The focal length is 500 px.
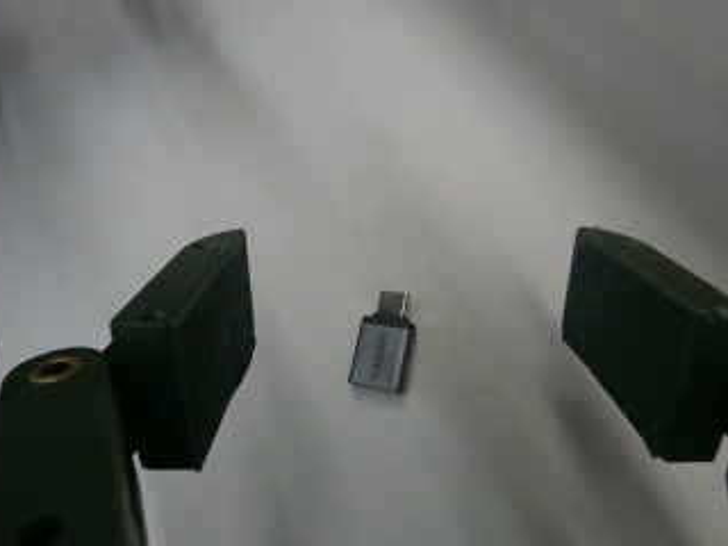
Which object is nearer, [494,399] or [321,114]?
[494,399]

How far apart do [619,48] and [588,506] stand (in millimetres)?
127

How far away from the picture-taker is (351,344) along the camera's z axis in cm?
13.6

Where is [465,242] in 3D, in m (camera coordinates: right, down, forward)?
(0.028, -0.009, 0.137)

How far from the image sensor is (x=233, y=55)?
19.4 cm

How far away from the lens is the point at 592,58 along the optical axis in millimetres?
147

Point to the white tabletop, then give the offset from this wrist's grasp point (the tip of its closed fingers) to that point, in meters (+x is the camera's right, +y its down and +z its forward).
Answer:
[531, 137], offset (0.038, -0.048, 0.031)

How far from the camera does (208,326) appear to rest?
0.262 ft

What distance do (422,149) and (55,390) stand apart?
118 mm

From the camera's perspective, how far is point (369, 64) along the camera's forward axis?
17.2 centimetres

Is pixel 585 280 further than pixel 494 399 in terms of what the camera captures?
No

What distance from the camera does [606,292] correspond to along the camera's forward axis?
8.9 centimetres

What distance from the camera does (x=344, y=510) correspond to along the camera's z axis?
0.396 ft

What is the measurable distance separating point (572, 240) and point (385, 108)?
74 mm

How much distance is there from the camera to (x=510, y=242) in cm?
13.3

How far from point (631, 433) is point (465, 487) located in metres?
0.039

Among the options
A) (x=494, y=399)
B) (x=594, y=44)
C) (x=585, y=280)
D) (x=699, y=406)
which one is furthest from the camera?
(x=594, y=44)

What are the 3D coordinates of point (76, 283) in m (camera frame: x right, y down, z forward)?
(-0.100, 0.004, 0.173)
